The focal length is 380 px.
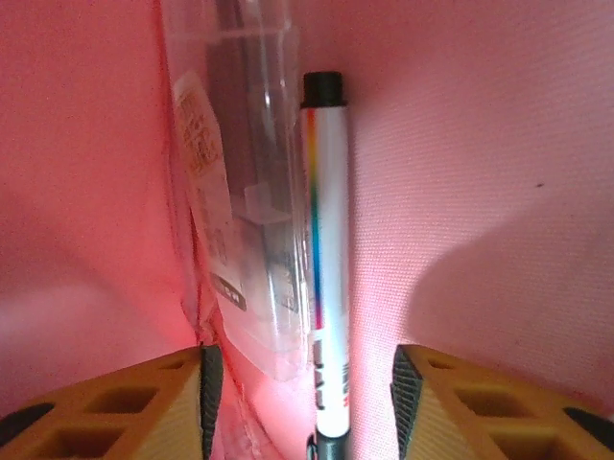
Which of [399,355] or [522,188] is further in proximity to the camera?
[399,355]

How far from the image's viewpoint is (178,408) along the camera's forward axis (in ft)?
0.22

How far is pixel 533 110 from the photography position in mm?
62

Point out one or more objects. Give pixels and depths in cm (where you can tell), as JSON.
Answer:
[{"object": "white marker pen", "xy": [324, 249]}, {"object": "backpack", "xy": [480, 144], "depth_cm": 6.9}, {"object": "clear plastic packet", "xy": [245, 211]}]

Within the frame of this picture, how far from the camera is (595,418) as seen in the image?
0.06m

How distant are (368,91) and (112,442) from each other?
8.2 centimetres

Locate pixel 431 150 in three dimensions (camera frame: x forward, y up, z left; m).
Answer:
(0.077, 0.016, -0.025)

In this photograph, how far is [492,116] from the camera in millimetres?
66

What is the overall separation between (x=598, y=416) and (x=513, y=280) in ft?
0.08

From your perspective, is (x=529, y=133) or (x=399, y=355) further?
(x=399, y=355)

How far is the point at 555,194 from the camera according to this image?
6.3cm

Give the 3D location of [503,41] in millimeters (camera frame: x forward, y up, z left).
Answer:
(62, 31, -32)

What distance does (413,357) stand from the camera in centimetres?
8.3

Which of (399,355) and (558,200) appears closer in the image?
(558,200)

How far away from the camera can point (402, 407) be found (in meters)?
0.09

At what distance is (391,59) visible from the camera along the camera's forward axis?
7.7 cm

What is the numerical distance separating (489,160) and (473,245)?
0.69 inches

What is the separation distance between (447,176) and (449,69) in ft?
0.07
